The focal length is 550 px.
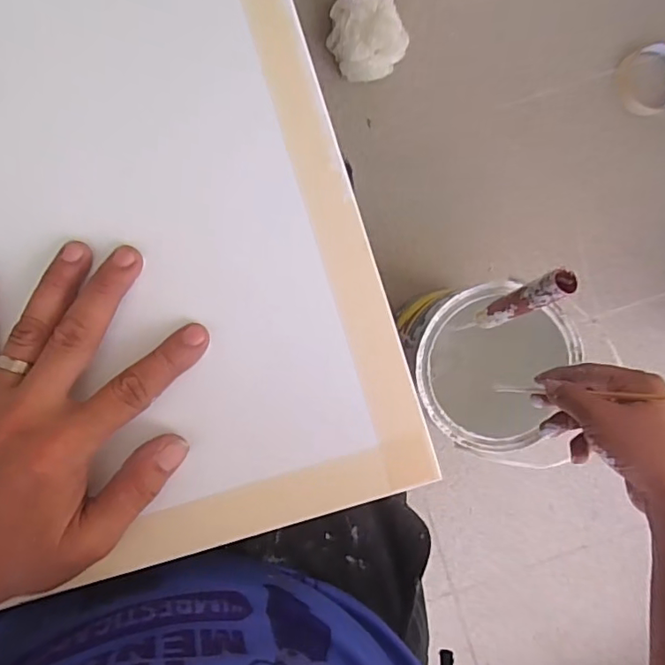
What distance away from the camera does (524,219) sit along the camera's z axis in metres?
0.742

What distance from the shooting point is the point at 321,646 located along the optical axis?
268 mm

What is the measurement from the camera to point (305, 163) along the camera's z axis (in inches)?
11.15

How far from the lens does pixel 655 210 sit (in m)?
0.762

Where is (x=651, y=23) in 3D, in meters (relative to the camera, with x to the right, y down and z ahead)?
(0.419, -0.405, 0.756)

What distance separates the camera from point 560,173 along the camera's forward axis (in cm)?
73.8

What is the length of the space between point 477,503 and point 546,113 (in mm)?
524

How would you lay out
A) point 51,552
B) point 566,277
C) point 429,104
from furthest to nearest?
point 429,104 > point 566,277 > point 51,552

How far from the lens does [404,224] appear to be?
0.738 metres

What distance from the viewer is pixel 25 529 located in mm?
241

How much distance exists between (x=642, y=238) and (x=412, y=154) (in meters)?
0.336

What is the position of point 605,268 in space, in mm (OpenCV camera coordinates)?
(370, -85, 762)

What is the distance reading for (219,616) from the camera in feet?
0.859

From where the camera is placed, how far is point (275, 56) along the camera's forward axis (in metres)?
0.284

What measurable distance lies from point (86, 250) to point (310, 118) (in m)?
0.134

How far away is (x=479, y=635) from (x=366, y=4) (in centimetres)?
83.1

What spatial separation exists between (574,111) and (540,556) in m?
0.598

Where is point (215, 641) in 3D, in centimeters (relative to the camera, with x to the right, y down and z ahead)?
(-5.5, 14.4, 24.8)

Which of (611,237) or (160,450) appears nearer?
(160,450)

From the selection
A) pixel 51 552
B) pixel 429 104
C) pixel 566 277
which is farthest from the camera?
pixel 429 104

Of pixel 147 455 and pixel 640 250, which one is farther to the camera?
pixel 640 250

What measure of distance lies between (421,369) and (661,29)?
59.8 centimetres

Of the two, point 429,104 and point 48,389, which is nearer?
point 48,389
